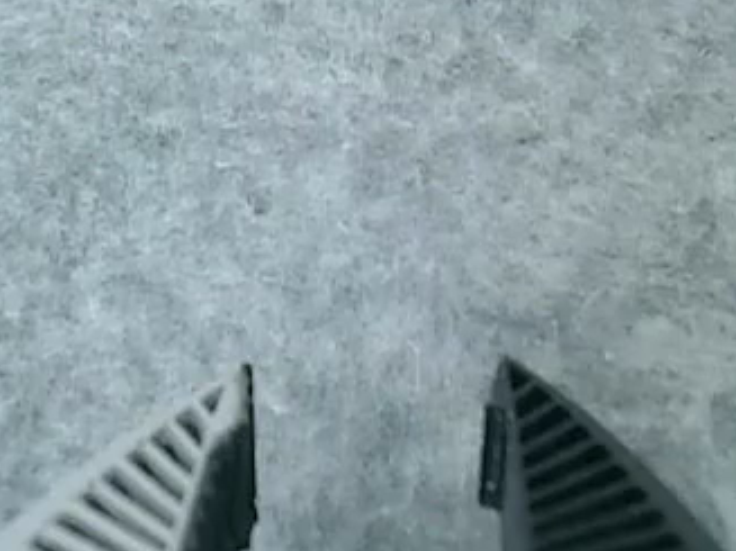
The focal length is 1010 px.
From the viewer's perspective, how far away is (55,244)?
21.2cm

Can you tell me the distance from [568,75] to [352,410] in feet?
0.327

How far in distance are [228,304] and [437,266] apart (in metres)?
0.045

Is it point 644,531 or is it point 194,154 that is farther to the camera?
point 194,154

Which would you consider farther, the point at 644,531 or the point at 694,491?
the point at 694,491

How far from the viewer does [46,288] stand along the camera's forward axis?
20.8cm

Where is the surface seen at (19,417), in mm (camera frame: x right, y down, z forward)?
(-67, 27, 197)

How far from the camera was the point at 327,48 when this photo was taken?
0.783ft

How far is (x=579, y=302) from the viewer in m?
0.216

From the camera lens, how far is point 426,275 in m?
0.216

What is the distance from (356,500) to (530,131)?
0.095 meters

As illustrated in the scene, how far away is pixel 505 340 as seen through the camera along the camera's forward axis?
0.211 metres

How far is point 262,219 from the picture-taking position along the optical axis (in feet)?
0.715

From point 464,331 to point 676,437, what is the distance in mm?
47

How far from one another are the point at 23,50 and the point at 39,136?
0.078 feet

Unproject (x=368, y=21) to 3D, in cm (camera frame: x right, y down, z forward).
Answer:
(0.0, -6.2, 24.3)

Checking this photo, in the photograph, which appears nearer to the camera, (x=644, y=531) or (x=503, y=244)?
(x=644, y=531)

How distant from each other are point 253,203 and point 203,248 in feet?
0.049

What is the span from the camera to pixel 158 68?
232 millimetres

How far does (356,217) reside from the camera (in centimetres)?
22.0

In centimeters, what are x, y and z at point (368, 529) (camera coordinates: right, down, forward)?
(0.0, 4.8, 19.2)
